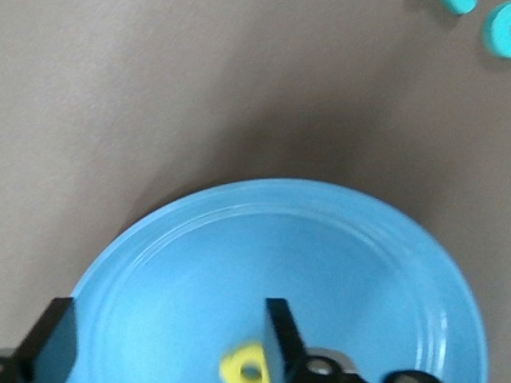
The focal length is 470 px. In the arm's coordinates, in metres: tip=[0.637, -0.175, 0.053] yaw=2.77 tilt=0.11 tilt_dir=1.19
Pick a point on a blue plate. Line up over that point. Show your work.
Blue plate: at (172, 296)
Where the gripper would land: (176, 255)
Error right in the picture ≈ -0.002 m
Error up in the picture ≈ -0.021 m
Picture right, in the arm's axes = (cos(yaw), sin(yaw)) = (cos(2.77), sin(2.77)) = (-0.932, 0.363)
Picture up, in the arm's axes = (-sin(yaw), cos(yaw)) = (-0.363, -0.932)
Move = error right · picture right + error up · picture up = -0.002 · (-0.932, 0.363) + (-0.021) · (-0.363, -0.932) = (0.009, 0.019) m
Goal = tip + move = (0.637, -0.175) + (0.009, 0.019) = (0.646, -0.156) m
Distance to move = √(0.009² + 0.019²) = 0.021 m
Already lined up (within 0.02 m)? 0.021 ≥ 0.02, so no
